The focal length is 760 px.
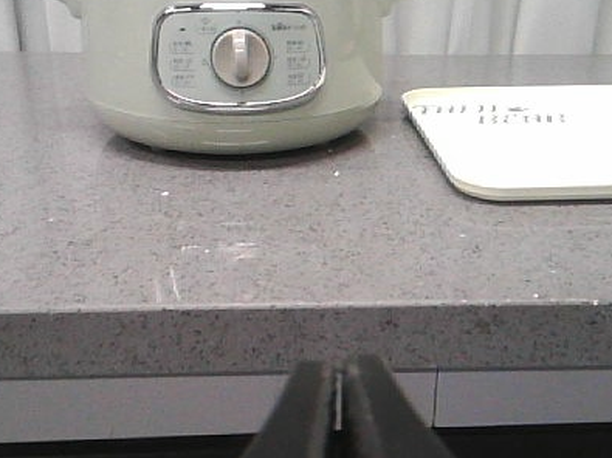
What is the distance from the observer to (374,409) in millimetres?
98

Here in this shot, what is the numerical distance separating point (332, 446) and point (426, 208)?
41.2 cm

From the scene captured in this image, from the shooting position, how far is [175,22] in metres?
0.522

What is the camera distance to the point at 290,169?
0.572m

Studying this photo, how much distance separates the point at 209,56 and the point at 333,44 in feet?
0.303

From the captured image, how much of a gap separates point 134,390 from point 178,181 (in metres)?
0.180

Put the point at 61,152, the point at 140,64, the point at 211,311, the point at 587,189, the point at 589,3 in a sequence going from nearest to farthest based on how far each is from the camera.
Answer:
the point at 211,311
the point at 587,189
the point at 140,64
the point at 61,152
the point at 589,3

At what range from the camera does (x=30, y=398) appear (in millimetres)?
411

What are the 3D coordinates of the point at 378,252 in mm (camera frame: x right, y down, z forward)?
(42, 14, 444)

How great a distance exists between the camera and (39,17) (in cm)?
96.7

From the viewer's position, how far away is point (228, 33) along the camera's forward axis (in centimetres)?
51.8

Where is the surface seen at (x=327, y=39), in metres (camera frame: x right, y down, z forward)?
(0.016, -0.137, 0.550)

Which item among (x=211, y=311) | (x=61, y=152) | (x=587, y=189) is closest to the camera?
(x=211, y=311)

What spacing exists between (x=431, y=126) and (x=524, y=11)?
393mm

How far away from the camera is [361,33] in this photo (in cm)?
57.9

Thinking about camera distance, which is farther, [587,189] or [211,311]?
[587,189]

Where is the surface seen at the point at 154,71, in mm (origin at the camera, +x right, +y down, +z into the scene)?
(-106, -110, 538)

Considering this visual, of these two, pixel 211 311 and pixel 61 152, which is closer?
pixel 211 311

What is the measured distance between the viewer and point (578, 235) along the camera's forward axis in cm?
46.2

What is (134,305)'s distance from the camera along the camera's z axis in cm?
39.0

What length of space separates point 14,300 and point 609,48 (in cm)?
85.2

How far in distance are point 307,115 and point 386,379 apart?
46.9 centimetres

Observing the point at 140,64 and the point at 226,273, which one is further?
the point at 140,64
